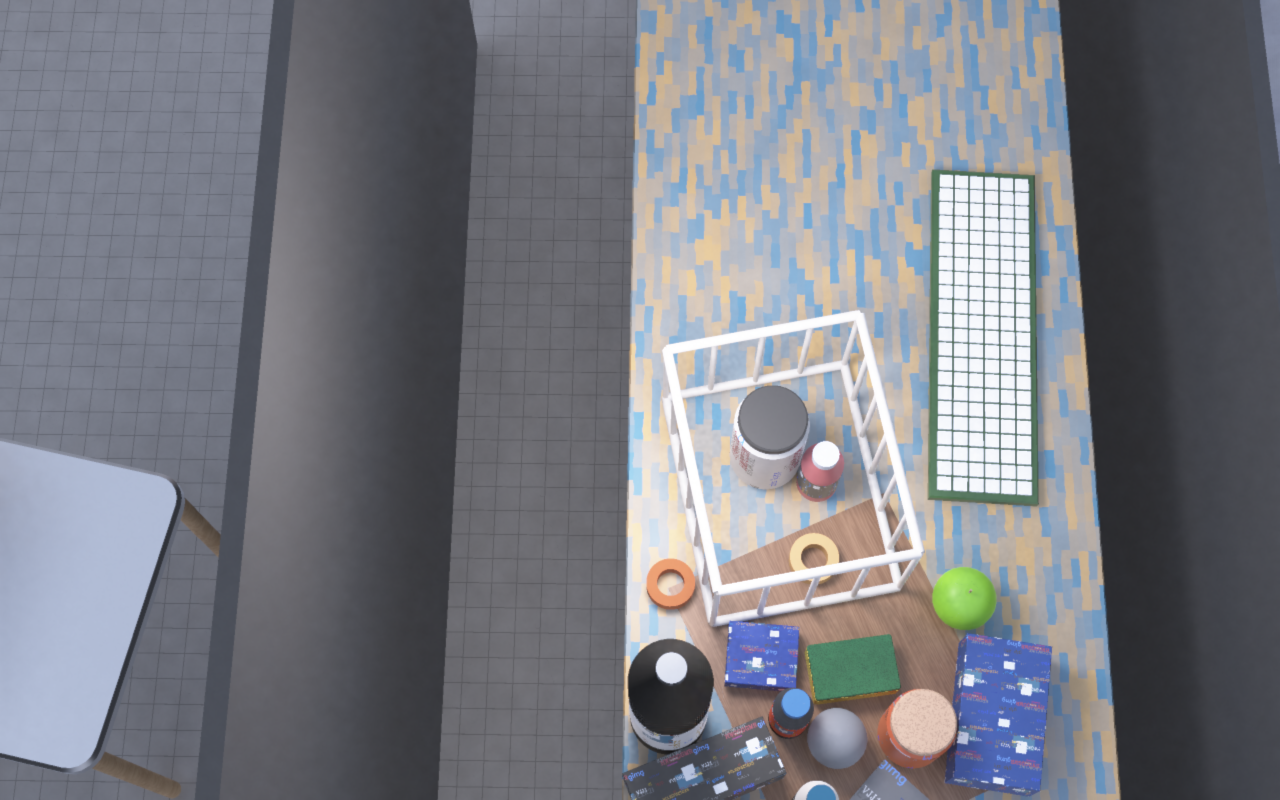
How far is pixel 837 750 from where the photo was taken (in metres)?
1.85

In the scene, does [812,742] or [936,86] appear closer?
[812,742]

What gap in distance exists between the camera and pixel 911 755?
1823 mm

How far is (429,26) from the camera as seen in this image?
2.54 m

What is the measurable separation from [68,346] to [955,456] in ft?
5.67

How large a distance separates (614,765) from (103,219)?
136.8 cm

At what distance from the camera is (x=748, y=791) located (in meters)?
1.88

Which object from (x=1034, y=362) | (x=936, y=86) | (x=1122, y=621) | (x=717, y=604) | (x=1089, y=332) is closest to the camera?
(x=717, y=604)

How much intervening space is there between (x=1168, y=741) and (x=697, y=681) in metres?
0.82

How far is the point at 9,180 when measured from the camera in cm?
311.7

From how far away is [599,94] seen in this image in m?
3.17

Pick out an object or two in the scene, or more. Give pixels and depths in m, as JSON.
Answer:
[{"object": "bottle", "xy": [669, 695], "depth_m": 1.658}, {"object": "jar", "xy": [769, 437], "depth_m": 1.878}]

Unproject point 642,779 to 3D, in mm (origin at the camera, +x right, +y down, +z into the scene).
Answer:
(3, 417, 1847)

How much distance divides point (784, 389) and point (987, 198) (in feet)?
1.41

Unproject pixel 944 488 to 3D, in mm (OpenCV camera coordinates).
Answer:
(361, 105, 1994)

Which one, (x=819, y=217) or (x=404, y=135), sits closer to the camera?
(x=819, y=217)

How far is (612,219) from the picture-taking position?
308.4 cm

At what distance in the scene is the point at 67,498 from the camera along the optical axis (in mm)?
2438
